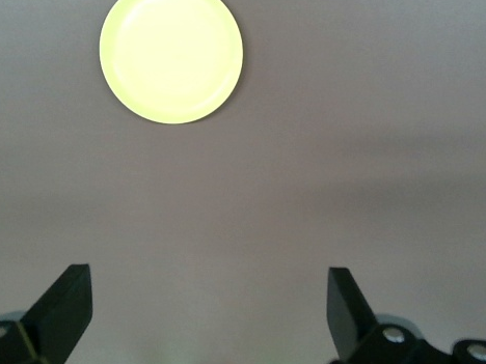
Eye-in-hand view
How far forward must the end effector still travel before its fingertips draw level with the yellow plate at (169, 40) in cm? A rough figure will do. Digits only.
39
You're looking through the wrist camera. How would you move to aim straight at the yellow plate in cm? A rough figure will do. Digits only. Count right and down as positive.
[-8, -14]
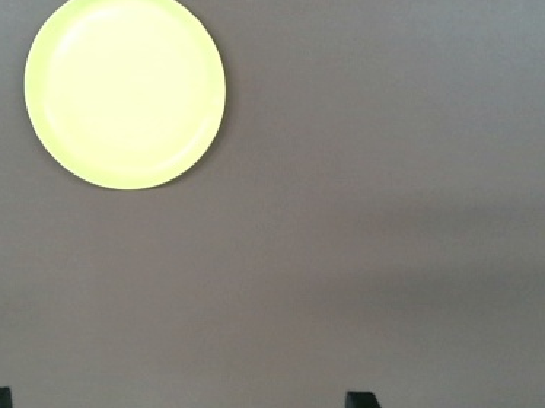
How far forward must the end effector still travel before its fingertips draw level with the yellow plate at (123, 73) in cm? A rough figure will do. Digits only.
39
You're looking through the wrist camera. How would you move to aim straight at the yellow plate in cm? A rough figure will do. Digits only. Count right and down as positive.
[-8, -14]
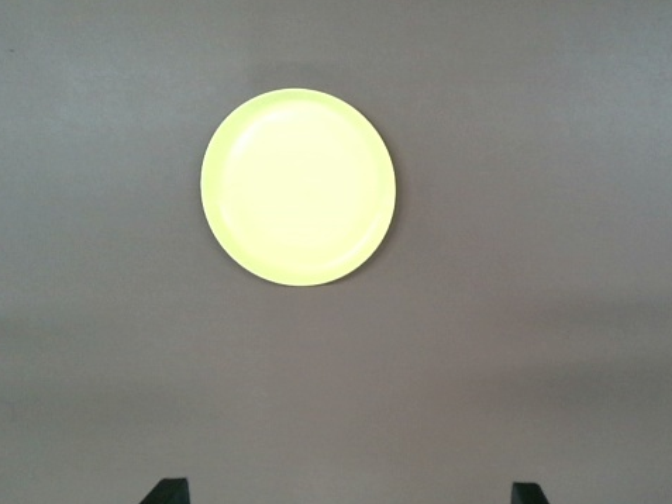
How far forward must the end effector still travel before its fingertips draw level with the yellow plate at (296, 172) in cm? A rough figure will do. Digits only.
39
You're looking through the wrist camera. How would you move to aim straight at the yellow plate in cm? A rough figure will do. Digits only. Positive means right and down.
[-8, -14]
